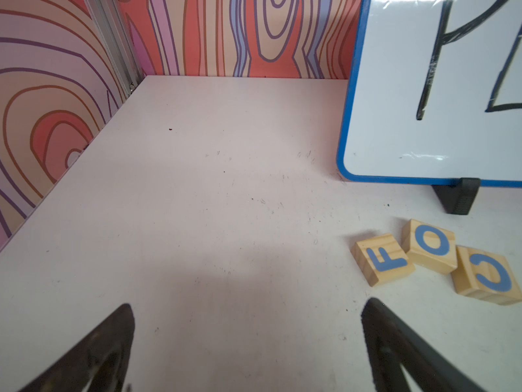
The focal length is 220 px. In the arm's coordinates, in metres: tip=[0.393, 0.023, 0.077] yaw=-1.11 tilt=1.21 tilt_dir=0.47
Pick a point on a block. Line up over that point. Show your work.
Block: at (483, 276)
Going straight down, the gripper lands at: (241, 347)
Gap right in the image: about 0.167 m
Gap up in the image: about 0.034 m
Image right, in the arm's axes = (cos(yaw), sin(yaw)) = (cos(-1.11), sin(-1.11)) = (0.445, -0.896)
Image up, in the arm's axes = (-sin(yaw), cos(yaw)) = (0.896, 0.445)
Move = gap right * image right + gap up * image up = 0.167 * (0.445, -0.896) + 0.034 * (0.896, 0.445) = (0.105, -0.135) m
Target = tip + move = (0.393, 0.023) + (0.105, -0.135) = (0.498, -0.112) m
Distance to move = sqrt(0.105^2 + (-0.135)^2) = 0.171 m
Lined up to begin with (within 0.02 m)? 0.171 >= 0.02, so no
